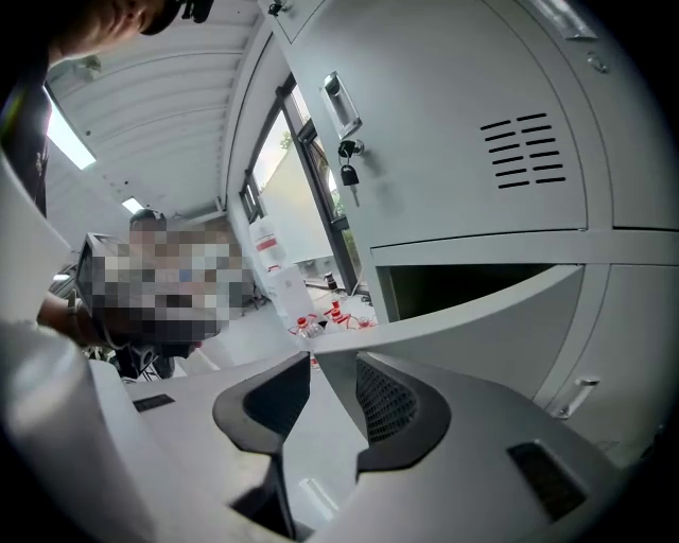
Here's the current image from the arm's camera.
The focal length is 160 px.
how far away is point x=388, y=251 from the camera in this shot
In feet, please. 0.7
How far is point x=353, y=165 from me, looking through this camera (feet)? 0.7
Camera distance of point x=242, y=136 (feet)? 4.8
